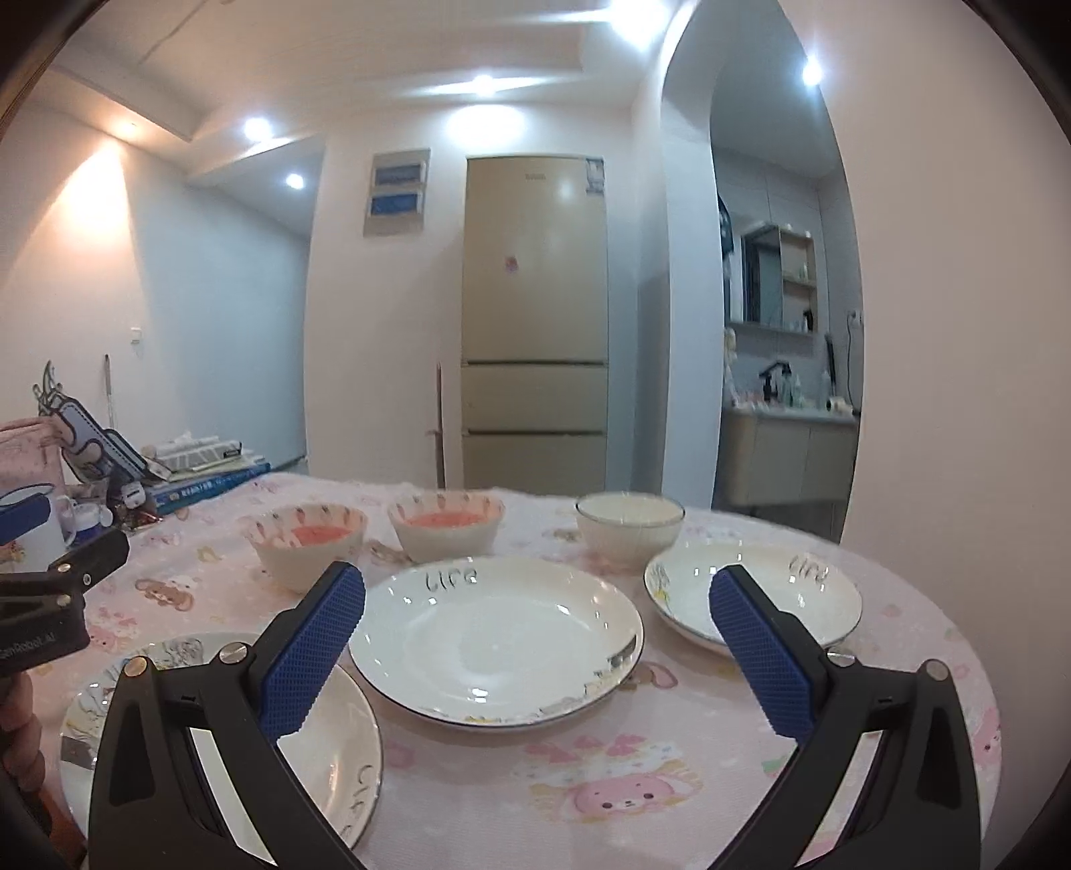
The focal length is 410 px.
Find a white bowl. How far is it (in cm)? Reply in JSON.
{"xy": [629, 529], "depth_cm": 37.3}
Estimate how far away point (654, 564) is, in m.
0.351
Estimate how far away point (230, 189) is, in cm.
204.3
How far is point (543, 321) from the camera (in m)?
1.385
